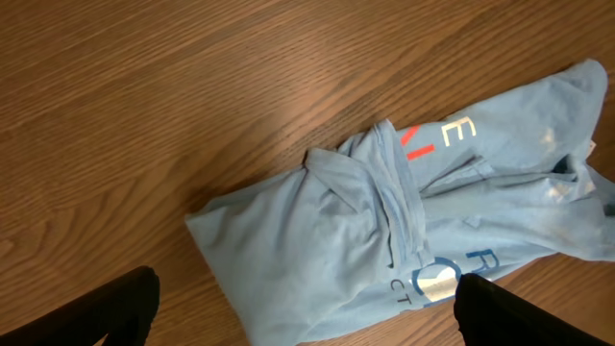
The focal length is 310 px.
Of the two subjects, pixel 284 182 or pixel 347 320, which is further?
pixel 347 320

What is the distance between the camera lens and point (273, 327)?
33.0 centimetres

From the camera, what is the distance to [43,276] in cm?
30.4

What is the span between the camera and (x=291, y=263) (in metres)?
0.323

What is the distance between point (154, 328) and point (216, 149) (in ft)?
0.649

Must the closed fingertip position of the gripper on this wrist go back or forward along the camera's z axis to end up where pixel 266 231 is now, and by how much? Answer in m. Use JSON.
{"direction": "forward", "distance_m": 0.218}

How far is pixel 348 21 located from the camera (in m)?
0.313

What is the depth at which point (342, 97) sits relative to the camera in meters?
0.320

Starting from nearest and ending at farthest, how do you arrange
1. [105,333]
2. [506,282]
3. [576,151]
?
[105,333]
[576,151]
[506,282]

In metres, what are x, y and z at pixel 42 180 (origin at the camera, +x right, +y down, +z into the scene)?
(-0.254, 0.006, 0.295)

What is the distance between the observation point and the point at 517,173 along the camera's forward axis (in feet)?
1.072

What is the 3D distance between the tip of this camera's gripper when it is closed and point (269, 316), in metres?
0.264

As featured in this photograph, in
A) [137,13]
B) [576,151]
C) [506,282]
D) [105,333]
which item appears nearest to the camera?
[105,333]

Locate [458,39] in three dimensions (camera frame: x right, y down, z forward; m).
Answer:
(0.159, -0.141, 0.327)

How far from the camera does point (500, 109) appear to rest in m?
0.326

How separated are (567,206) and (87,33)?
0.527 metres

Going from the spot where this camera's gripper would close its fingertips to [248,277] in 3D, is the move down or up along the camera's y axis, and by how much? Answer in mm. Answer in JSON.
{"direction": "down", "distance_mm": 73}

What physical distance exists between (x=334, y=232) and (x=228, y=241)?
0.107 m

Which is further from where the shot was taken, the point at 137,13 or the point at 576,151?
the point at 576,151

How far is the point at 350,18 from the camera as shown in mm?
313

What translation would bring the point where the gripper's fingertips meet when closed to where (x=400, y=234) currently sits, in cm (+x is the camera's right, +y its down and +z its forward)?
(9.1, 2.6, 21.2)

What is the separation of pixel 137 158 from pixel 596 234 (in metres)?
0.505

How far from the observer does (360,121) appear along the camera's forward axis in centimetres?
32.5

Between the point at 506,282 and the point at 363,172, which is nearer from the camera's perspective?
the point at 363,172

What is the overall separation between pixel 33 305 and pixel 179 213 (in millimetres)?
168

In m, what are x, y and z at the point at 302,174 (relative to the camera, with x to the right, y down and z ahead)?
(-0.006, 0.001, 0.313)

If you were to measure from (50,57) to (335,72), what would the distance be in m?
0.268
